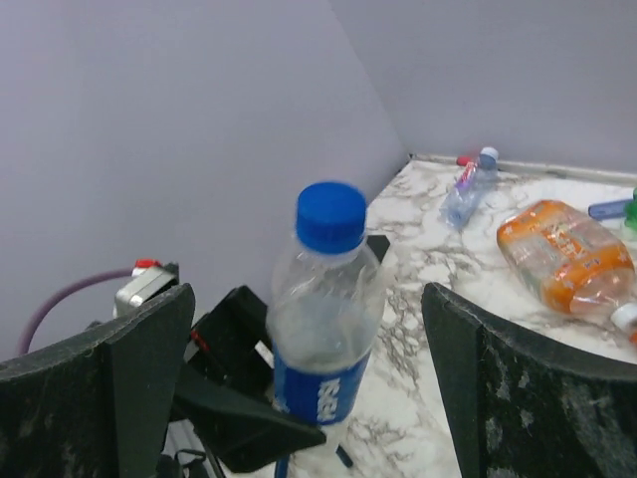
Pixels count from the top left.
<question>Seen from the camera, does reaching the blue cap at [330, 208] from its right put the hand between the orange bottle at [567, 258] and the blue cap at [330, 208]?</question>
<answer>yes</answer>
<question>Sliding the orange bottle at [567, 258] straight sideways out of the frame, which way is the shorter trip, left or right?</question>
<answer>right</answer>
